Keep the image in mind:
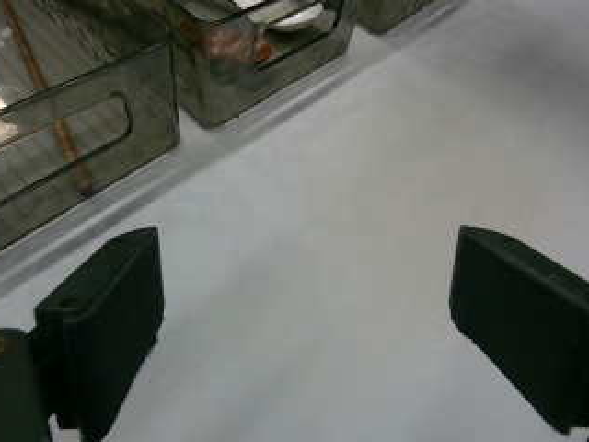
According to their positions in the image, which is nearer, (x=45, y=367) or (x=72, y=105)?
(x=45, y=367)

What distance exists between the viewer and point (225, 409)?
176mm

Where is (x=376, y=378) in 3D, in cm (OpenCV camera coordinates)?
(3.9, 7.6, 19.5)

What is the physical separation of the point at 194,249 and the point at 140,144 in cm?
6.8

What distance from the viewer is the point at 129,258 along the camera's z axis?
0.257ft

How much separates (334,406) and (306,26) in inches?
10.76

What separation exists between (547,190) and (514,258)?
24.1cm

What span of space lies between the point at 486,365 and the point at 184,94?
23.4 centimetres

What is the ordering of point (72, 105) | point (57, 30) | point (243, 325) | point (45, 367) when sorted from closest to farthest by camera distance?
point (45, 367)
point (72, 105)
point (243, 325)
point (57, 30)

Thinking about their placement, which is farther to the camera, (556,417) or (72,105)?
(72,105)

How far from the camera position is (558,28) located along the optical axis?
404 millimetres

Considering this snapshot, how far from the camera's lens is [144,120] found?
212 mm

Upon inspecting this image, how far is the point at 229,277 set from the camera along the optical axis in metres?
0.210

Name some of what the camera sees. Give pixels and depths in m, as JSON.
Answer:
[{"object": "bare white bench", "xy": [365, 185], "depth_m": 0.259}]

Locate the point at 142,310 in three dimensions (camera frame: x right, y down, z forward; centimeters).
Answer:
(-3.2, 1.9, 8.2)

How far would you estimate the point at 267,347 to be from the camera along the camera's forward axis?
0.194m

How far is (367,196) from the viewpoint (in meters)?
0.254

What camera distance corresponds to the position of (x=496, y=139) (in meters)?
0.302
